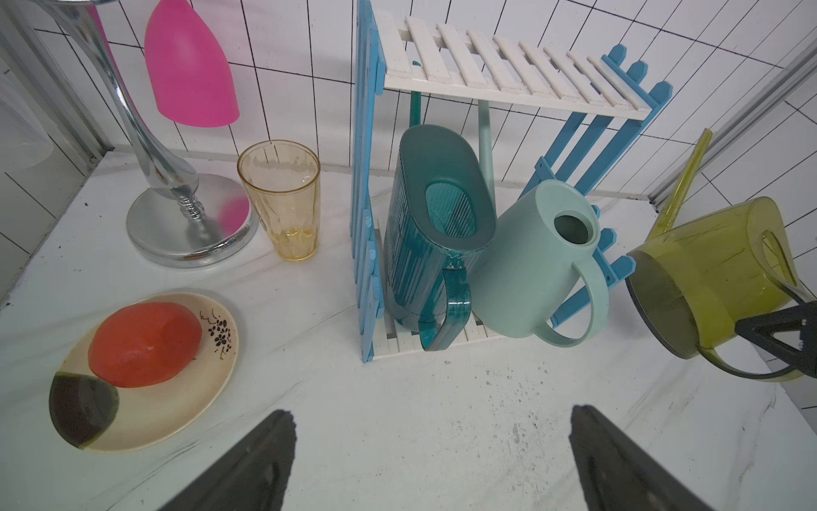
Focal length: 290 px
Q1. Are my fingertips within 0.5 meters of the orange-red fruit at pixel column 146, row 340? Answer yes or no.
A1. yes

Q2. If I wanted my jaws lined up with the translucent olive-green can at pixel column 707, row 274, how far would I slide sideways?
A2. right by 0.32 meters

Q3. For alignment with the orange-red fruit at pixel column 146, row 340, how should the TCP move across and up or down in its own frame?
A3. left by 0.25 meters, then down by 0.10 meters

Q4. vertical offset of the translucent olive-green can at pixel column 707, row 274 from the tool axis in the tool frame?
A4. down by 0.07 meters

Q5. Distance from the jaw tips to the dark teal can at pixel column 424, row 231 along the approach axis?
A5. 0.16 meters

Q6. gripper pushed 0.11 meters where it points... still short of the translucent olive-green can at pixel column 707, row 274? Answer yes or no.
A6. yes

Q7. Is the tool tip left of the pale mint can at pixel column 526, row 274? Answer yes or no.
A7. yes

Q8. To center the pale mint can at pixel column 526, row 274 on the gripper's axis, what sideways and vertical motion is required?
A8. right by 0.12 meters, then down by 0.07 meters

